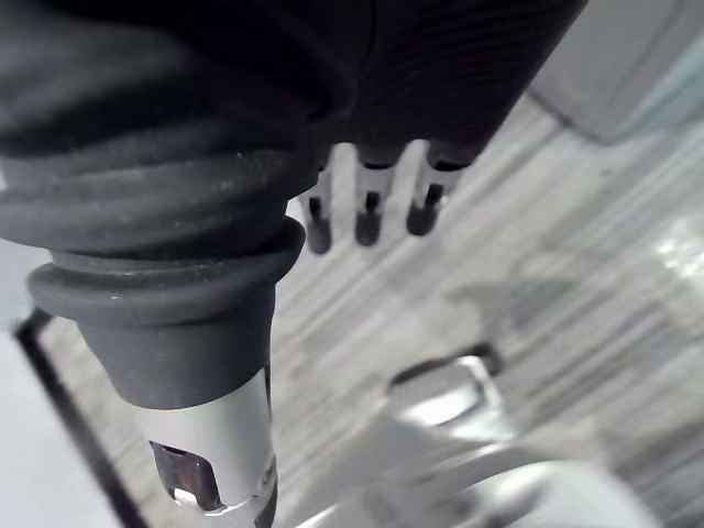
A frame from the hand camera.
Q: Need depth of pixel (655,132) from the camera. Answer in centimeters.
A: Roughly 45 cm
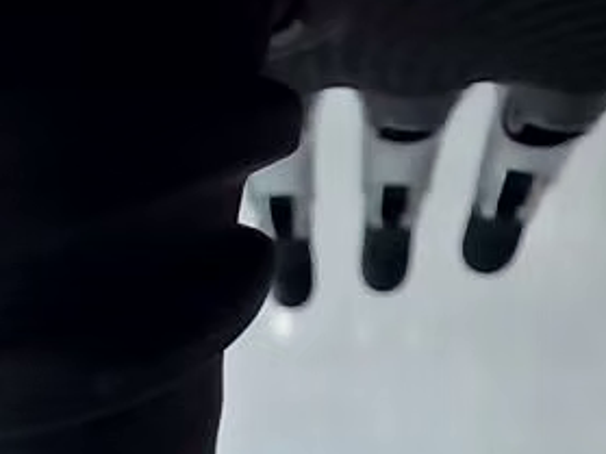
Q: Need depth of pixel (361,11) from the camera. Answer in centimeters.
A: Roughly 8 cm
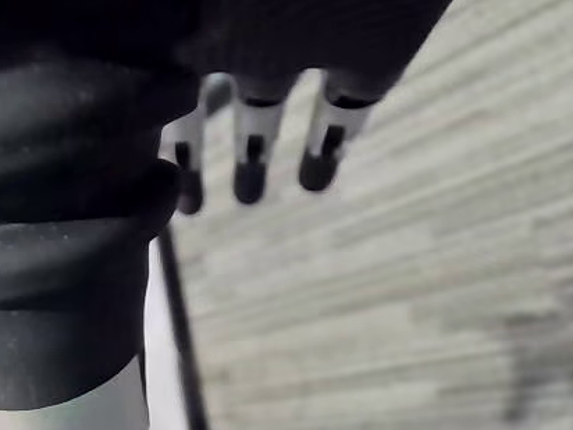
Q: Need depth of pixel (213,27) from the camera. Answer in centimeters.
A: Roughly 7 cm
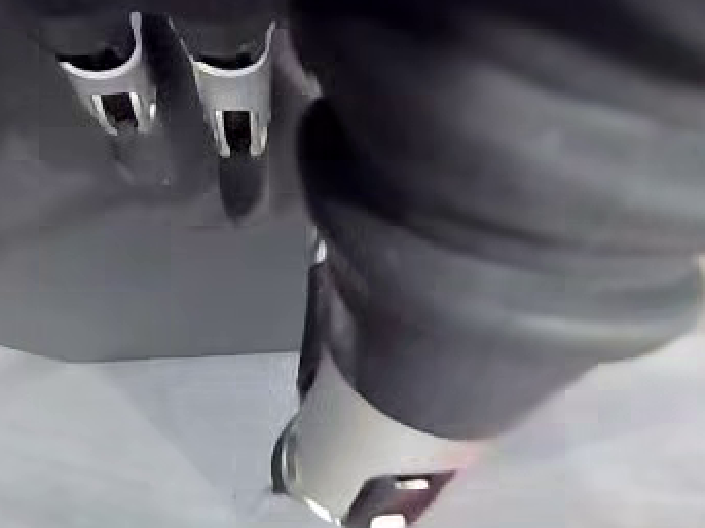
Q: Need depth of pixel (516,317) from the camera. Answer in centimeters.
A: Roughly 6 cm
